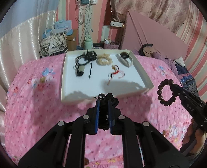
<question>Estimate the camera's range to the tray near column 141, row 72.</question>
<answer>13.0 inches.</answer>
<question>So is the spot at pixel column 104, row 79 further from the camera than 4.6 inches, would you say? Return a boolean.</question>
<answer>True</answer>
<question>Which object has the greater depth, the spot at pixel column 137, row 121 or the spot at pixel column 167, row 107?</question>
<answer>The spot at pixel column 167, row 107.</answer>
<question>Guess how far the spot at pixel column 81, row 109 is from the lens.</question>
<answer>8.6 inches.</answer>
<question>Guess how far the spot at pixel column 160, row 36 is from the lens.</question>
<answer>32.1 inches.</answer>
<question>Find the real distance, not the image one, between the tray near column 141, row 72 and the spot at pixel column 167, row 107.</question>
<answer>8.1 inches.</answer>
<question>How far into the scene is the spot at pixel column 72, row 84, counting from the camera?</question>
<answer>10.2 inches.</answer>
